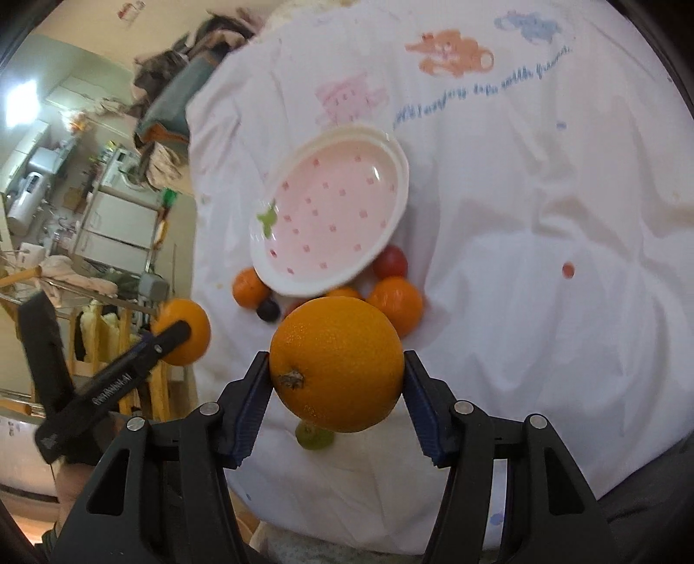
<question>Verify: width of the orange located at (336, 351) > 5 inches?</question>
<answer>nope</answer>
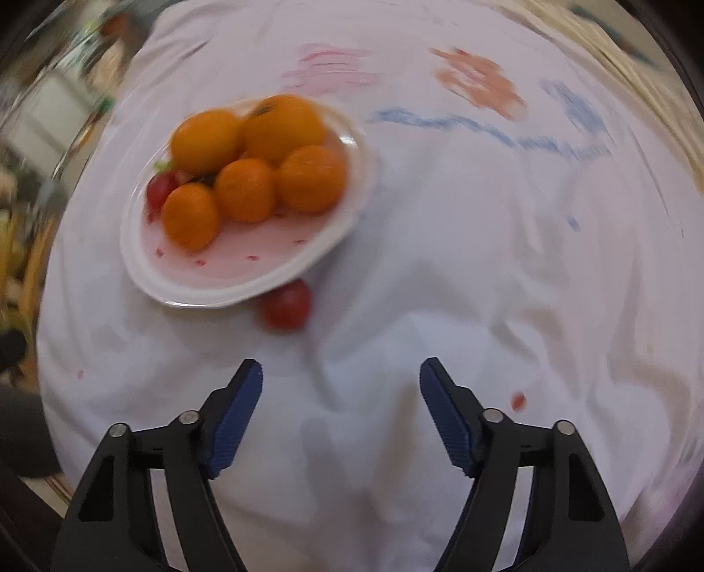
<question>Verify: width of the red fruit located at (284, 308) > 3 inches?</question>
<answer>nope</answer>
